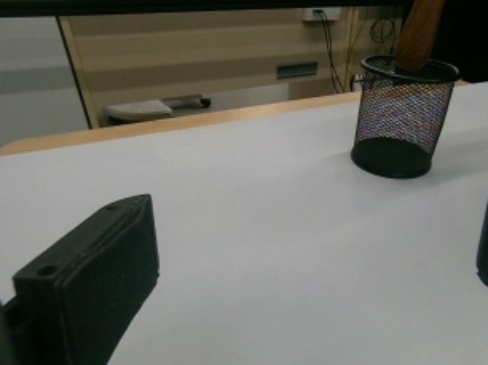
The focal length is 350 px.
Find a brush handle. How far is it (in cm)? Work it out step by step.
Position in the image: (418, 34)
Edge pixels: (404, 27), (435, 35)
Size in pixels = sqrt((435 - 404)^2 + (35 - 27)^2) = 32 px
True size ≈ 2.9 cm
Distance from the camera = focal length * true size / size in pixels = 350 * 2.9 / 32 = 31.7 cm
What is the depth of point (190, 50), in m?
1.374
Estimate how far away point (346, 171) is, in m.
0.346
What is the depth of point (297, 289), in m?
0.219
